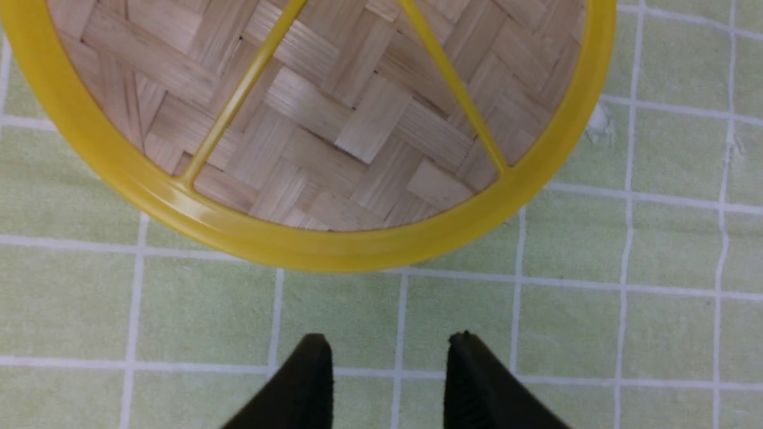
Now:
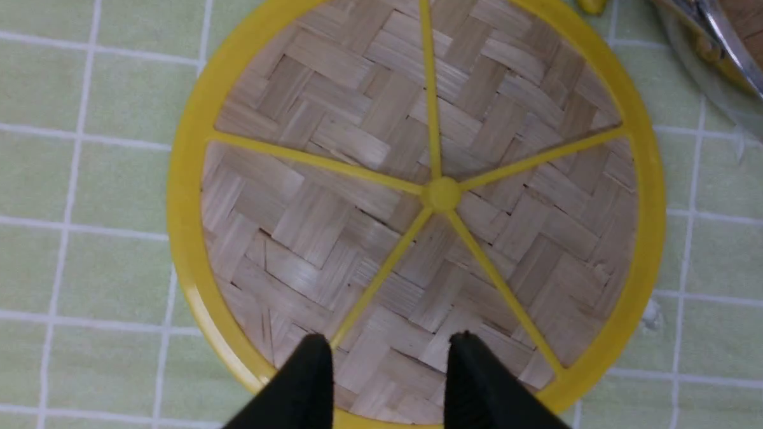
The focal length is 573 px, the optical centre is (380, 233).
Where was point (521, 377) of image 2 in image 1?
[458, 174]
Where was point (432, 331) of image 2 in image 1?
[350, 105]
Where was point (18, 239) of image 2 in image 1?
out of view
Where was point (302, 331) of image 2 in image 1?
[182, 104]
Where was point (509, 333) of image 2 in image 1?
[445, 116]
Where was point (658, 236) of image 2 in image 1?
[609, 19]
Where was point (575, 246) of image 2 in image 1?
[519, 15]
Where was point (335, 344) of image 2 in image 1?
[225, 120]
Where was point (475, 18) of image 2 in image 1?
out of view
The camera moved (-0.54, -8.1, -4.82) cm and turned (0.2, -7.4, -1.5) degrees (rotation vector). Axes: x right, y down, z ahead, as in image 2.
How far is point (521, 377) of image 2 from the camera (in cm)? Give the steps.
Match in image 1: (458, 174)
Lens distortion: small
Corrected for the turn = (458, 174) rotated by (-0.2, 7.4, 1.5) degrees = (537, 178)
Parallax in y = 178 - 377 = -199 px
Pixels from centre = 178 - 233 = -55 px
Depth = (focal length * move down - pixels from centre * move ahead) / parallax = (573 * (-8.1) - (-55) * (-4.82)) / (-199) = (-4641.3 - 265.1) / (-199) = -4906.4 / (-199) = 24.7 cm
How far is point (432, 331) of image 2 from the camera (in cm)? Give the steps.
Match in image 1: (350, 105)
Lens distortion: small
Corrected for the turn = (350, 105) rotated by (-0.2, 7.4, 1.5) degrees = (427, 107)
Parallax in y = 107 - 331 = -224 px
Pixels from centre = 107 - 233 = -126 px
Depth = (focal length * move down - pixels from centre * move ahead) / parallax = (573 * (-8.1) - (-126) * (-4.82)) / (-224) = (-4641.3 - 607.32) / (-224) = -5248.62 / (-224) = 23.4 cm
